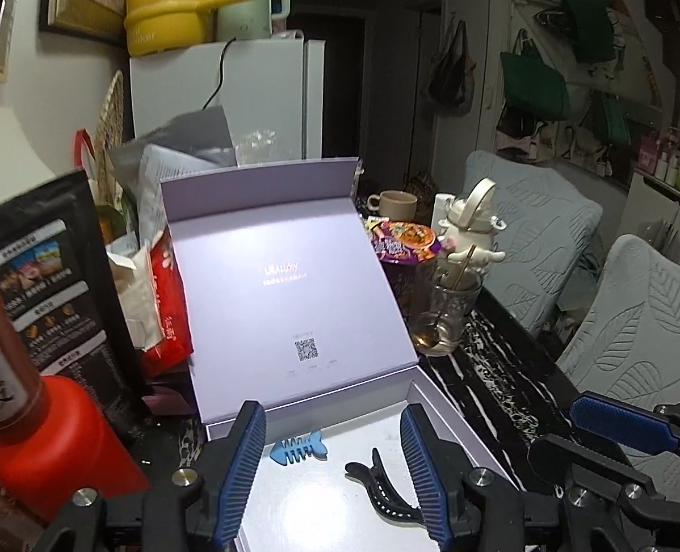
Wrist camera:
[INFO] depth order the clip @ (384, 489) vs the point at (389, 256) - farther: the point at (389, 256)
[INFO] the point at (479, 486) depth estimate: 2.7 inches
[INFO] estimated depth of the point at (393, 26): 107.8 inches
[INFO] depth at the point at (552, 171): 29.2 inches
